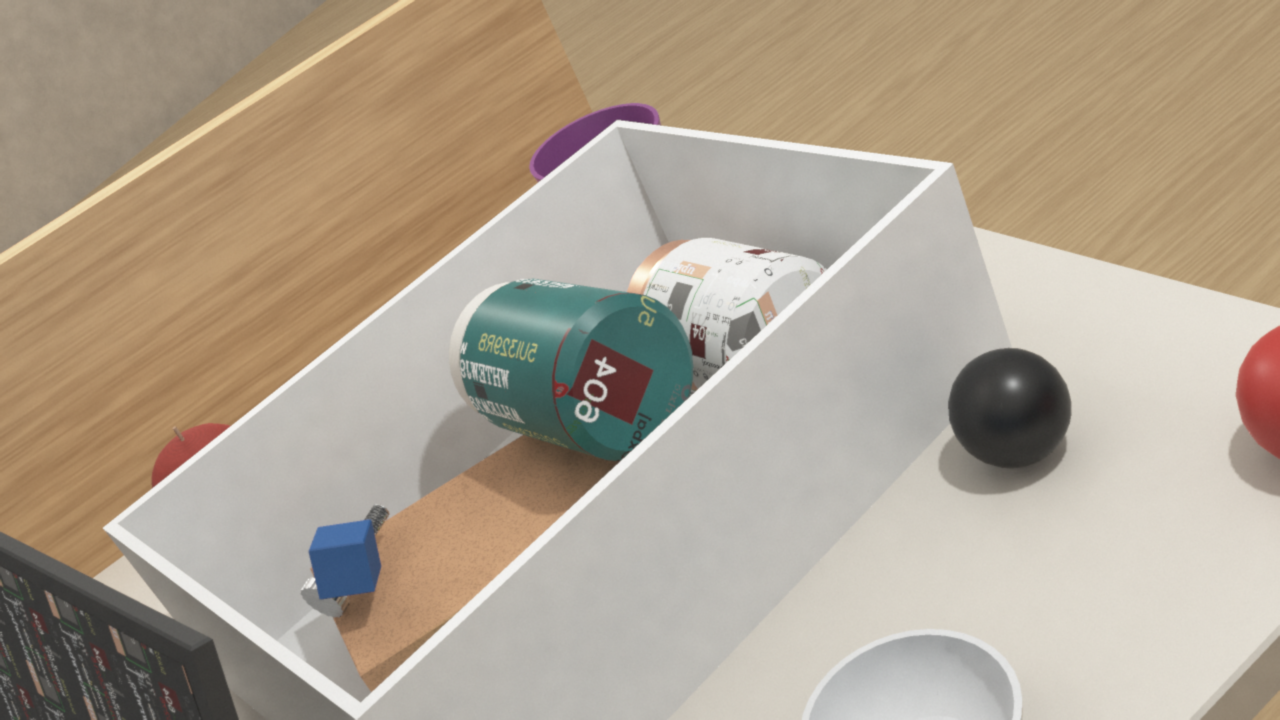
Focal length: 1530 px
the ball near column 1009, row 408 camera distance (cm)	69.5
the jar near column 571, row 364 camera distance (cm)	71.5
pixel column 402, row 641 camera distance (cm)	72.8
the cube near column 345, row 559 camera distance (cm)	72.7
pixel column 670, row 231 camera distance (cm)	96.0
